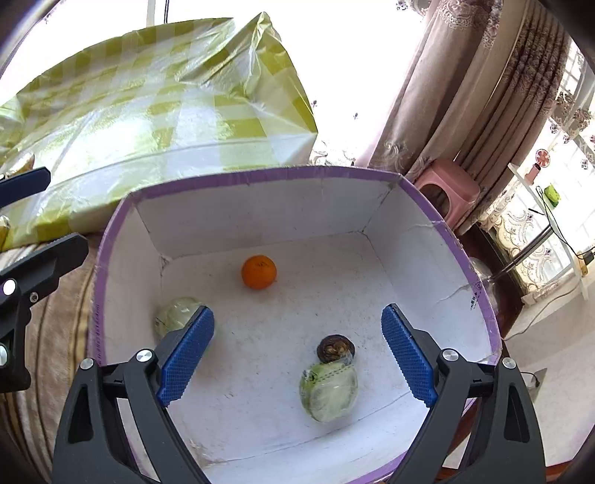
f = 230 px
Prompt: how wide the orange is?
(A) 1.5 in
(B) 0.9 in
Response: (A)

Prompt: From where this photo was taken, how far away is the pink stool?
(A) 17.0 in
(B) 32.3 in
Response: (B)

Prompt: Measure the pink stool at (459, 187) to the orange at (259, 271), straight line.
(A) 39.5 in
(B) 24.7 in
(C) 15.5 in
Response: (A)

